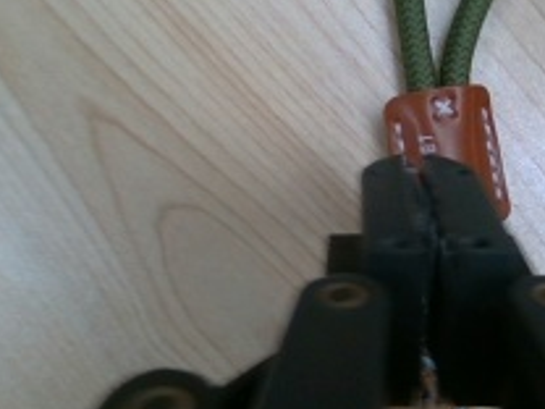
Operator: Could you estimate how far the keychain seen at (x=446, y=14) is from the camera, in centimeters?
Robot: Looks like 13.3 centimeters.
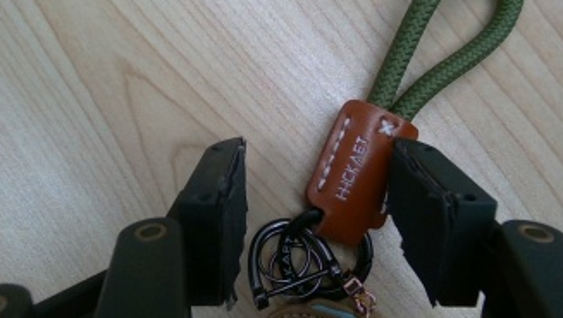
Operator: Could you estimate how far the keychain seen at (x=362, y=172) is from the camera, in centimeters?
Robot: Looks like 9.9 centimeters.
